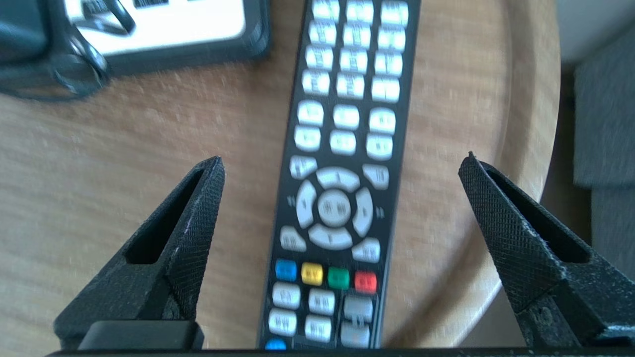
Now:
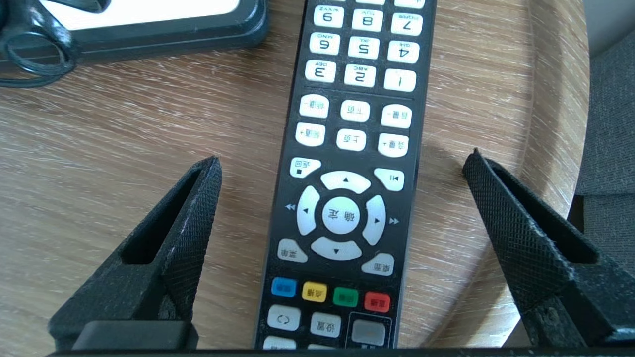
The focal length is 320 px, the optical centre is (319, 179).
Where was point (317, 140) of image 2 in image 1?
[313, 142]
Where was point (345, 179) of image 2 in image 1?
[337, 176]
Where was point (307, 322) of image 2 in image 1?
[306, 297]
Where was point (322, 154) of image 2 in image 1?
[318, 155]
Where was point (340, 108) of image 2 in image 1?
[333, 114]
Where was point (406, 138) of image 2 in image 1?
[390, 140]
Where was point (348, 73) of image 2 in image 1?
[340, 83]
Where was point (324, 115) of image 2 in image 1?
[319, 120]
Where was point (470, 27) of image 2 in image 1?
[453, 37]
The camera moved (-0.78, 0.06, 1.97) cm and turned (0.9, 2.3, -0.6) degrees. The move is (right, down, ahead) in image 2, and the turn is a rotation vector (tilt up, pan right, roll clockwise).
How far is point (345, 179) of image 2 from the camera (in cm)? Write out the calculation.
Match in image 1: (337, 176)
Lens distortion: small
Corrected for the turn = (337, 176) rotated by (-0.9, -2.3, 0.6) degrees = (324, 181)
Parallax in x = 324 - 345 = -21 px
Pixels from centre = 324 - 319 = 5 px
Depth = (focal length * move right - pixels from centre * move ahead) / parallax = (320 * (-0.78) - 5 * 1.97) / (-21) = (-249.6 - 9.85) / (-21) = -259.45 / (-21) = 12.4 cm
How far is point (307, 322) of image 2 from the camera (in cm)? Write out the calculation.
Match in image 1: (306, 297)
Lens distortion: small
Corrected for the turn = (306, 297) rotated by (-0.9, -2.3, 0.6) degrees = (292, 303)
Parallax in y = 303 - 322 = -19 px
Pixels from centre = 303 - 179 = 124 px
Depth = (focal length * move down - pixels from centre * move ahead) / parallax = (320 * 0.06 - 124 * 1.97) / (-19) = (19.2 - 244.28) / (-19) = -225.08 / (-19) = 11.8 cm
